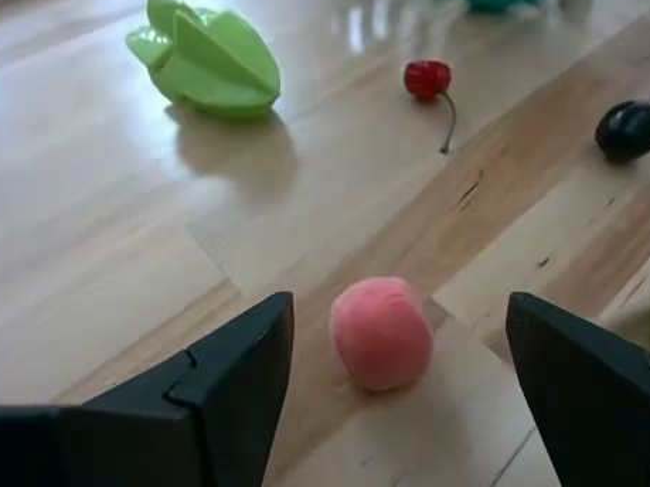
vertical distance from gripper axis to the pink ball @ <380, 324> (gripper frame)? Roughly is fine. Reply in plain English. Moving 1 cm down aligns it.
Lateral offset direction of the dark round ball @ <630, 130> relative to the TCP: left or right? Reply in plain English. Pretty sure it's right.
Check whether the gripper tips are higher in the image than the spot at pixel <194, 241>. No.
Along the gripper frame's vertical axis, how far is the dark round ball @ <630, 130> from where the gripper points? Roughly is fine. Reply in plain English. Shift 3 cm up.
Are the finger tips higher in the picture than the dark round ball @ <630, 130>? No.
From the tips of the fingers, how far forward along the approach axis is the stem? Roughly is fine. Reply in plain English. 11 cm from the fingertips.
